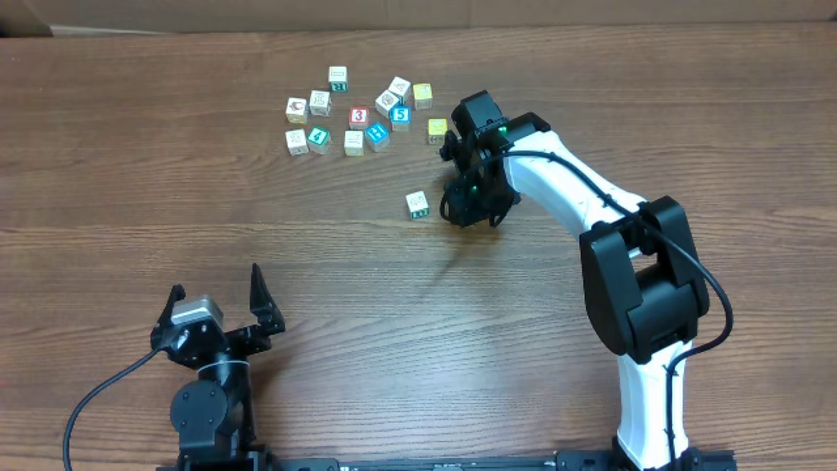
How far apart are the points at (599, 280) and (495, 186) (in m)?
0.278
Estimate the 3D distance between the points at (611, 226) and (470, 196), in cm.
33.4
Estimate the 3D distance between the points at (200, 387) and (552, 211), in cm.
40.0
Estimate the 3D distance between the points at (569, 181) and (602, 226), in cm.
8.1
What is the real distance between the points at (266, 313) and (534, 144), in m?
0.365
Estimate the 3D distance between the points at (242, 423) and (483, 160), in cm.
39.9
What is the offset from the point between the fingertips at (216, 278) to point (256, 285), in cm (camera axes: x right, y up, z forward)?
6.1, -0.7, -3.4
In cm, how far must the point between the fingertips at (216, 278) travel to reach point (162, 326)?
8.7
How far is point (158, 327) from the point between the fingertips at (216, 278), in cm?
9.1
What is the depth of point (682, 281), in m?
0.527
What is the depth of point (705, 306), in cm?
53.8
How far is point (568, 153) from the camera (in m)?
0.627
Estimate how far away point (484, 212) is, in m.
0.849
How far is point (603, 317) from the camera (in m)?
0.549
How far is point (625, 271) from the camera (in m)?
0.514
